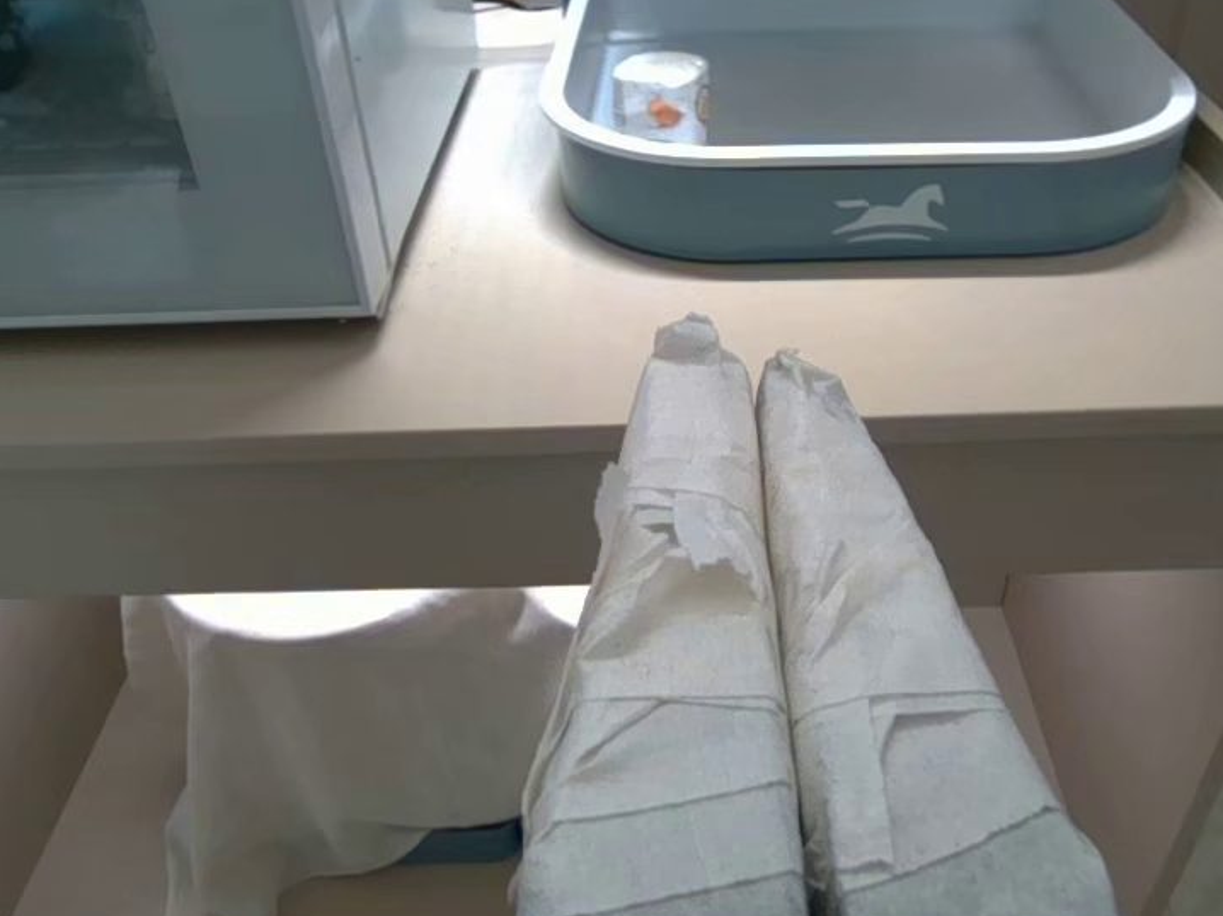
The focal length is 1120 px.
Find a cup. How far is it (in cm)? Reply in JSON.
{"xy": [658, 91], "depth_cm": 58.1}
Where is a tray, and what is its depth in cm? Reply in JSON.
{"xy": [891, 205], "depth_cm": 54.0}
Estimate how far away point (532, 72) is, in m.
0.760
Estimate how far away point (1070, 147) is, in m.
0.525
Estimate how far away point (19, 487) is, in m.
0.485
